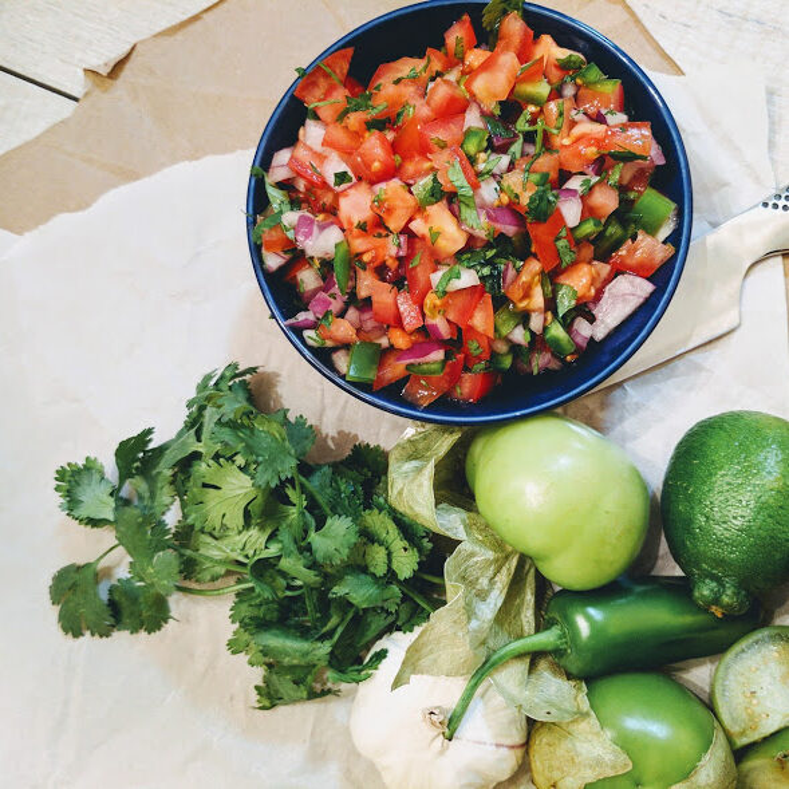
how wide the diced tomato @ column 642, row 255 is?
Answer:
Somewhere near 1.3 cm.
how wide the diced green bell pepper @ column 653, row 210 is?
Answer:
Somewhere near 1.4 cm.
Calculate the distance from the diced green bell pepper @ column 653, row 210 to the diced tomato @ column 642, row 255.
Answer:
Estimated: 1.3 cm.
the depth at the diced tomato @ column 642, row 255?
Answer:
Around 37.0 cm.
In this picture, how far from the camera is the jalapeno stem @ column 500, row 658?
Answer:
39.0 cm or so.
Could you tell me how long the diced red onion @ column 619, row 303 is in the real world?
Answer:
It's about 2.3 cm long.
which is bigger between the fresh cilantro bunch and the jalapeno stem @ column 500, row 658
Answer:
That would be the fresh cilantro bunch.
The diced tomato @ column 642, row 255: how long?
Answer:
It's 1.9 cm long.
